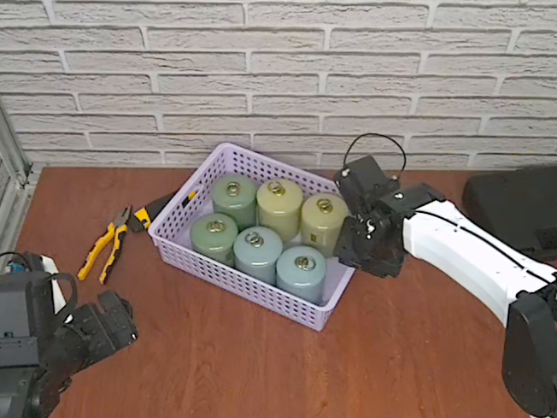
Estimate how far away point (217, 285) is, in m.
1.041
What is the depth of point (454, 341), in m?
1.001
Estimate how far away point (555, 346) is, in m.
0.575
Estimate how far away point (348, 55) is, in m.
1.070
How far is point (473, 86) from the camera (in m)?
1.122
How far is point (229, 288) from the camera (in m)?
1.037
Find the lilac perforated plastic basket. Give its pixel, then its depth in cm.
(172, 229), 108.0 cm
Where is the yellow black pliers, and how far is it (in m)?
(128, 220), 1.128 m
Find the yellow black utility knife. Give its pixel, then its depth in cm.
(146, 214), 112.9 cm
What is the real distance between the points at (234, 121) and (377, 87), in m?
0.273
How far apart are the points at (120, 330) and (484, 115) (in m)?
0.804
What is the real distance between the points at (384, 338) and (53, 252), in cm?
59.7
